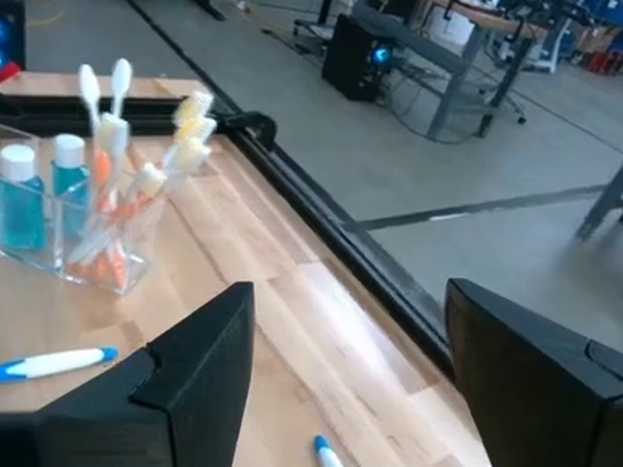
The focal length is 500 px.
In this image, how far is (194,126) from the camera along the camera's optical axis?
358 millimetres

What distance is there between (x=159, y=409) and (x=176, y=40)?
12.933 ft

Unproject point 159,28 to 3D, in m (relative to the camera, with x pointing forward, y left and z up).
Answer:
(3.710, 1.142, 1.541)

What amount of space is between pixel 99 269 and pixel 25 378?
0.107 metres

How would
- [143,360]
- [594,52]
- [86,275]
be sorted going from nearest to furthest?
[143,360] → [86,275] → [594,52]

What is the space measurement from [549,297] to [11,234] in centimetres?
226.5

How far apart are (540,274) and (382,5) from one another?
2.269 meters

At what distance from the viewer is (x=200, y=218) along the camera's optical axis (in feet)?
1.763

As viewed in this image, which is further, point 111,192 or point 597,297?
point 597,297

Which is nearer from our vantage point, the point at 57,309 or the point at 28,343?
the point at 28,343

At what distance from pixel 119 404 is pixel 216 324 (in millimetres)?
26

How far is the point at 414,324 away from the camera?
473 millimetres

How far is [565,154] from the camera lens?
12.947 feet

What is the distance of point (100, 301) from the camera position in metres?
0.408

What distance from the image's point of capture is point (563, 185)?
3.396 meters

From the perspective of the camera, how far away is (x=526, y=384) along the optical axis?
0.081 m

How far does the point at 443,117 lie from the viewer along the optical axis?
3.362 meters

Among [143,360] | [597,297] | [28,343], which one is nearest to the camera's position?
[143,360]

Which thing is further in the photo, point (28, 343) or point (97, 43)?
point (97, 43)

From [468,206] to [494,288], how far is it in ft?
2.173

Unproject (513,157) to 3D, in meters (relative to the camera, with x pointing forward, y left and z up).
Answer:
(3.548, -1.436, 0.544)

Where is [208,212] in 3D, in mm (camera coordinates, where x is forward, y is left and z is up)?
(549, 113, 23)

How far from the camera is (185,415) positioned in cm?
6.5
